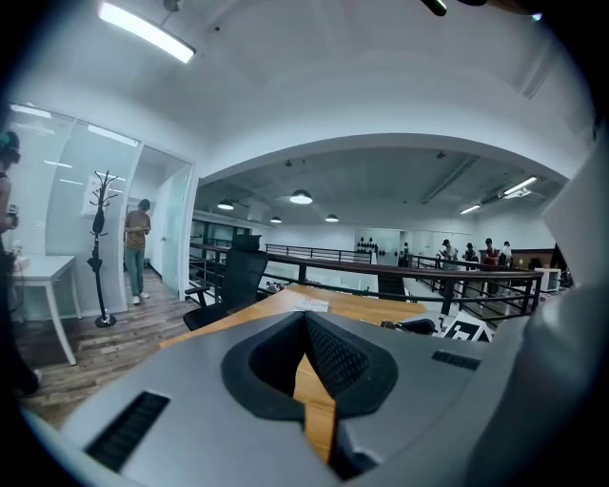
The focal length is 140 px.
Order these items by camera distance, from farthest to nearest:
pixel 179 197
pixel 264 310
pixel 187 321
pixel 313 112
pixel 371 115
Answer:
pixel 179 197, pixel 313 112, pixel 371 115, pixel 187 321, pixel 264 310

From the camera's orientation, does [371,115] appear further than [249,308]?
Yes

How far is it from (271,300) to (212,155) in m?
3.07

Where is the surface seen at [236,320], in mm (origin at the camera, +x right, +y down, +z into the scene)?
(-333, 370, 601)

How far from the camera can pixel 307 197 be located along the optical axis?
3578mm

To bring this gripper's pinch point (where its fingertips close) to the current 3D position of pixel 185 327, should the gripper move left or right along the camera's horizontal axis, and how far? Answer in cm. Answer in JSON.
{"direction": "left", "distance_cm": 186.9}

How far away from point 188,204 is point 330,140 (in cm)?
268.4

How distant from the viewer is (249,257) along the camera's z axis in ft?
4.67

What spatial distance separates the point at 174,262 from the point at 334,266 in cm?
304.4

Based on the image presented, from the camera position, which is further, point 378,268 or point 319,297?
point 378,268

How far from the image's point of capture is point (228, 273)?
1463 millimetres

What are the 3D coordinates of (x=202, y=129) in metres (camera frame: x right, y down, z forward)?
(-2.178, -2.373, 2.160)

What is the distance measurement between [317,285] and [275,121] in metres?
2.33

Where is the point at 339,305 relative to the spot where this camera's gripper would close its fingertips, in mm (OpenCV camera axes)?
(204, 354, 765)

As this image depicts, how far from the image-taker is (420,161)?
10.280 ft

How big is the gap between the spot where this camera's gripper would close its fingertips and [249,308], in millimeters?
780

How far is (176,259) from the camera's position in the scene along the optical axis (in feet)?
7.33

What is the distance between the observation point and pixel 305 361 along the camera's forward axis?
1.302 feet

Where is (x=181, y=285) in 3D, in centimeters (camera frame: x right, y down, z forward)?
(-243.7, 84.2, 223.5)

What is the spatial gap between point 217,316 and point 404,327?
151.5cm

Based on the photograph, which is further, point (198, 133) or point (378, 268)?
point (198, 133)

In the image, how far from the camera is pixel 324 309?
2.409ft

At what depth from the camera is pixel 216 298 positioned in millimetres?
2088

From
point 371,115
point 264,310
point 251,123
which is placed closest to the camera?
point 264,310

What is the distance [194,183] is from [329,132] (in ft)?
8.61

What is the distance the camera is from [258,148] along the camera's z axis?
70.85 inches

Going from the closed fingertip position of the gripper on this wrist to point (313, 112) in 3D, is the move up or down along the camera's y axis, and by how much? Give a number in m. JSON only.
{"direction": "up", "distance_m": 1.743}
